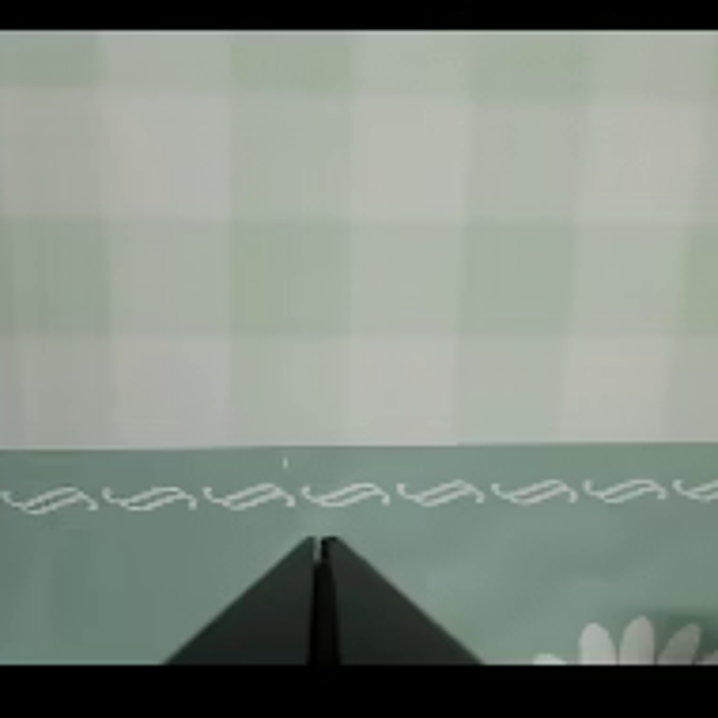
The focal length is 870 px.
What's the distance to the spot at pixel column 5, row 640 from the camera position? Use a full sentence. The distance from the camera to the spot at pixel column 5, row 640 is 32.4 cm.
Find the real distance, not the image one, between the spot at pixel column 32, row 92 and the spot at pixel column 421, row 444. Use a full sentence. Measured point to point, the spot at pixel column 32, row 92 and the spot at pixel column 421, row 444 are 18.5 cm apart.
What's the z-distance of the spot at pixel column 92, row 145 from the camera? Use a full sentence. The depth of the spot at pixel column 92, row 145 is 29.0 cm.
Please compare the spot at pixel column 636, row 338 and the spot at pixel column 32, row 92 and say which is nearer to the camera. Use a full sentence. In this photo, of the spot at pixel column 636, row 338 and the spot at pixel column 32, row 92, the one closer to the camera is the spot at pixel column 32, row 92.
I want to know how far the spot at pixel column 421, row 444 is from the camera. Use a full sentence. In camera coordinates, the spot at pixel column 421, row 444 has a depth of 33.3 cm.
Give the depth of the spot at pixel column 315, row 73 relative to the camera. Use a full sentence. The spot at pixel column 315, row 73 has a depth from the camera of 29.6 cm.
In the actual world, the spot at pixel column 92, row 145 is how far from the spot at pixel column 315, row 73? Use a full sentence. Going straight from the spot at pixel column 92, row 145 to the spot at pixel column 315, row 73 covers 7.9 cm.
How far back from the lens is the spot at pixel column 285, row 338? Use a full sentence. The spot at pixel column 285, row 338 lies at roughly 31.6 cm from the camera.
